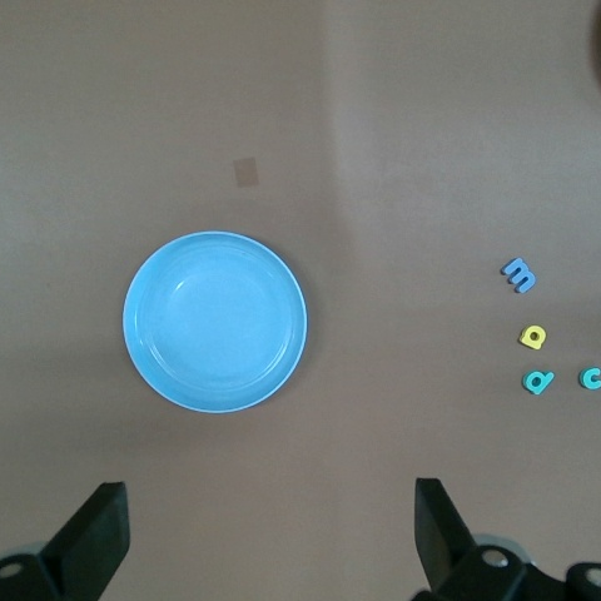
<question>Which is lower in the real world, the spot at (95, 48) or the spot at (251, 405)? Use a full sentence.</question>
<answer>The one that's lower is the spot at (95, 48).</answer>
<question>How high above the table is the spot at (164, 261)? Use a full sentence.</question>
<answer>The spot at (164, 261) is 1.8 cm above the table.</answer>
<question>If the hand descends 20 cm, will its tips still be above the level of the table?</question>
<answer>yes</answer>
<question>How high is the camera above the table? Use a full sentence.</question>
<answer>The lens's height over the table is 54.7 cm.</answer>
